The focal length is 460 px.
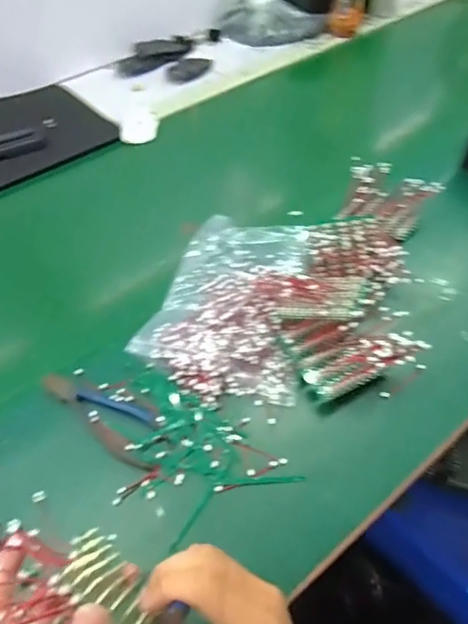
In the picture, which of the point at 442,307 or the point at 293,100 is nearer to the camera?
the point at 442,307

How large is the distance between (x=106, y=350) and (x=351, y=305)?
0.487 m

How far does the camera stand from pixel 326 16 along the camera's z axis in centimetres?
103.6

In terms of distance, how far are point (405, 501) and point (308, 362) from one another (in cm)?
44.5

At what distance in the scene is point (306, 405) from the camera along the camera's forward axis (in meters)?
0.452

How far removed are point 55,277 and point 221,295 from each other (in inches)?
14.03

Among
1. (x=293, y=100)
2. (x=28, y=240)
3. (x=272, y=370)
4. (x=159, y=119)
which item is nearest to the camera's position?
(x=272, y=370)

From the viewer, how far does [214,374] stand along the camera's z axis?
454mm

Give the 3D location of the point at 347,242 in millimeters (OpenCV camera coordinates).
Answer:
(135, -82, 546)

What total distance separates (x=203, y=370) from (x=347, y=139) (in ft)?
2.705

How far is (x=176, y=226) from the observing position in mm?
882

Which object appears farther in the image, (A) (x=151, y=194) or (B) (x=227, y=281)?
(A) (x=151, y=194)

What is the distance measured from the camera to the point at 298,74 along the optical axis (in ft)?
3.230

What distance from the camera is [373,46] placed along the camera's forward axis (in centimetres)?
104.4

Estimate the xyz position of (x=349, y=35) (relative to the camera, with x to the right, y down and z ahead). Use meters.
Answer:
(0.267, -0.636, 1.060)

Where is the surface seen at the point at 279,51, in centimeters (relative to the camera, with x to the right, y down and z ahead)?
(9.9, -56.7, 100.3)

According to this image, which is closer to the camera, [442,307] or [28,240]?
[442,307]

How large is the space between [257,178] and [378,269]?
0.550 meters

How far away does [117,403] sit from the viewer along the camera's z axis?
1.492ft

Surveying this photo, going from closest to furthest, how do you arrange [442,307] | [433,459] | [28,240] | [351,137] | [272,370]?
[433,459] < [272,370] < [442,307] < [28,240] < [351,137]

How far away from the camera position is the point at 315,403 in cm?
45.3

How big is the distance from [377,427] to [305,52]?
87.7cm

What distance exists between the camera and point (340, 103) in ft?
3.418
